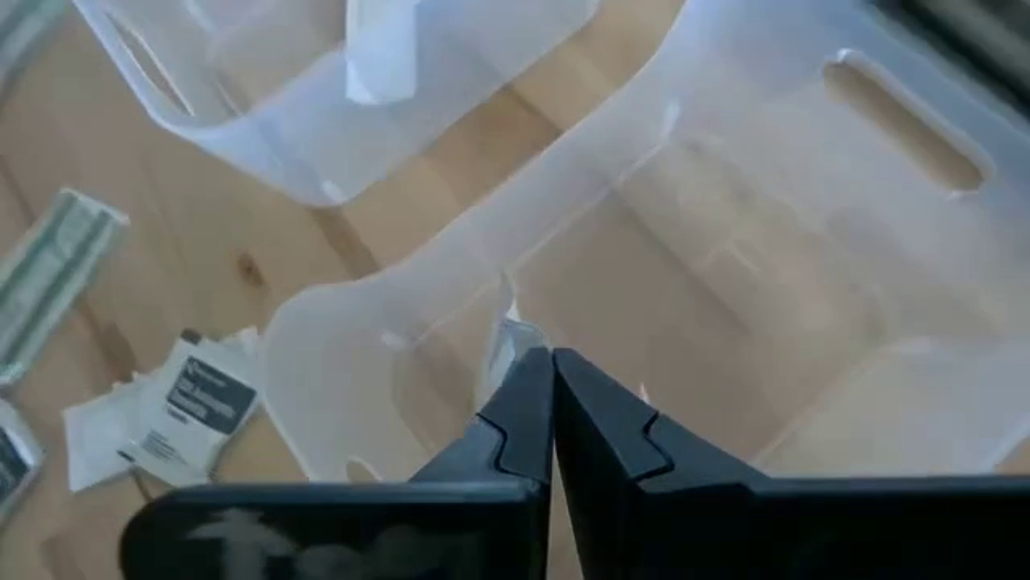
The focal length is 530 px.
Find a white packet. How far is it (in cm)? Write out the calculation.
Pixel: (198, 401)
Opposite edges: (153, 474), (231, 348)
Apparent size = √((231 - 153)² + (474 - 348)²) = 148 px
Real size ≈ 5.8 cm
Depth = focal length · real size / apparent size = 530 · 5.8 / 148 = 20.8 cm
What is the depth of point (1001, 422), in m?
0.191
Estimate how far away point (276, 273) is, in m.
0.230
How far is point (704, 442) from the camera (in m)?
0.068
